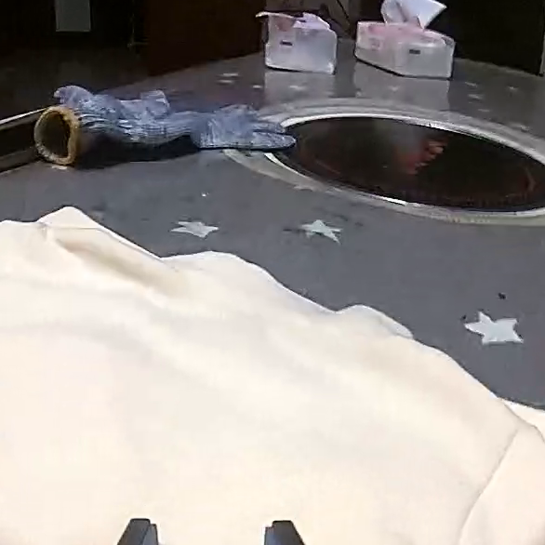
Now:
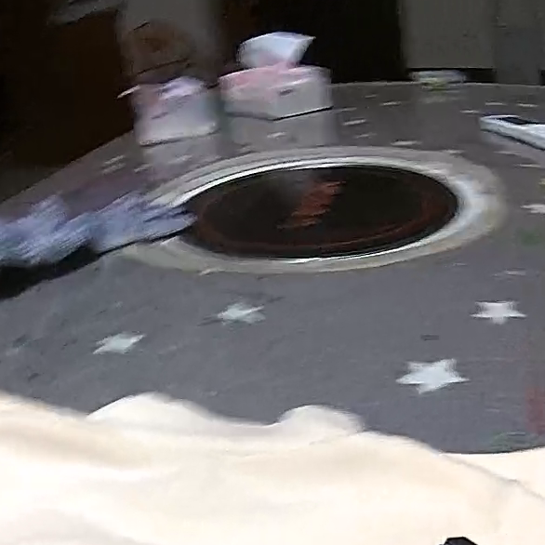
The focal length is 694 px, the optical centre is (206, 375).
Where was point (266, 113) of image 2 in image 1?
[389, 67]
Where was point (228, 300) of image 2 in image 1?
[315, 216]
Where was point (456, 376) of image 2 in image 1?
[519, 336]
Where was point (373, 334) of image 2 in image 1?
[448, 279]
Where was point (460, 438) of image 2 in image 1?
[509, 389]
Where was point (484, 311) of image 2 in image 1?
out of view
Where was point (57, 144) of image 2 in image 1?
[176, 62]
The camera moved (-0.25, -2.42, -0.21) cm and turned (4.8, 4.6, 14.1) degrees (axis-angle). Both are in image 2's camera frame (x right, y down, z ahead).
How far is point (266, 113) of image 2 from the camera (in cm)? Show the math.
Match in image 1: (389, 67)
Lens distortion: too large to triangulate
Depth by eye ≈ 84.8 cm
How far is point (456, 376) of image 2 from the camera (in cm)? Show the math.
Match in image 1: (519, 336)
Lens distortion: too large to triangulate
Depth by eye ≈ 30.4 cm
